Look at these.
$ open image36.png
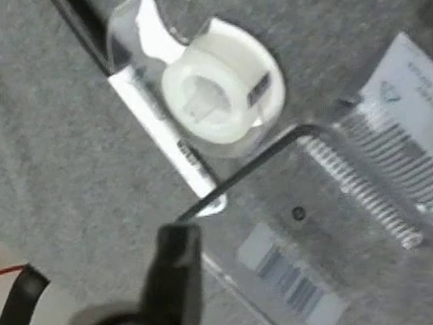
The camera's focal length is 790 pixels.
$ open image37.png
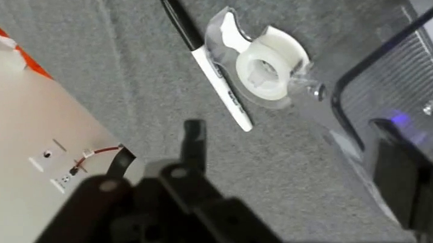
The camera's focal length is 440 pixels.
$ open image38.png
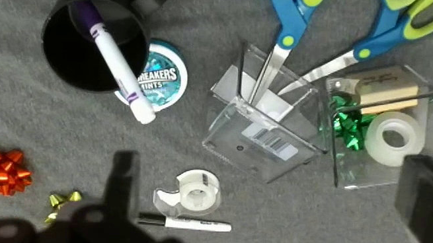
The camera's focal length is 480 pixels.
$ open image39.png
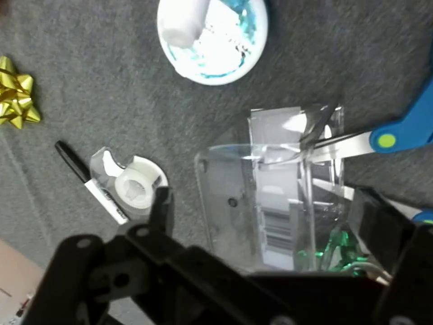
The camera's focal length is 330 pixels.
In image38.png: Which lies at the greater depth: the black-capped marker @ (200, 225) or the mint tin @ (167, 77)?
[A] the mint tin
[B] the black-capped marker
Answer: B
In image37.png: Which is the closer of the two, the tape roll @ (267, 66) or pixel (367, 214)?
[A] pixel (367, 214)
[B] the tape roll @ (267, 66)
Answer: B
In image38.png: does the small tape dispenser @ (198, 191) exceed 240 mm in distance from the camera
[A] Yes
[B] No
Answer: A
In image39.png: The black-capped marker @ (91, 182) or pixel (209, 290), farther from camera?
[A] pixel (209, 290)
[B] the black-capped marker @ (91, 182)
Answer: B
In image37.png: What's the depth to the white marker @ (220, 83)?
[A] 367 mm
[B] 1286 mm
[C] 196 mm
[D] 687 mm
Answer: A
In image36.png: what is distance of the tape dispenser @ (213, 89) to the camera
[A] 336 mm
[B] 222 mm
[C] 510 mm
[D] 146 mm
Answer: A
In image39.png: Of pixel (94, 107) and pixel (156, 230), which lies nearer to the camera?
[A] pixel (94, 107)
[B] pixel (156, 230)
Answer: B
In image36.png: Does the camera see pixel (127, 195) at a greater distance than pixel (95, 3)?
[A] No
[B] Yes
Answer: B
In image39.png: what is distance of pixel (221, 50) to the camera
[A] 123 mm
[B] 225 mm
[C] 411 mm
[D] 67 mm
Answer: B
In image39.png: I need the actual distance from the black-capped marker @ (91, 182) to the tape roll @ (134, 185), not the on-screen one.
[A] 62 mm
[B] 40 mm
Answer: A
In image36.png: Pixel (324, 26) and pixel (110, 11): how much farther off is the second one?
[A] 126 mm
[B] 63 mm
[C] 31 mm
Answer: B
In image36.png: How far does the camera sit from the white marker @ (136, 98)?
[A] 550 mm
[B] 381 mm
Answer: B
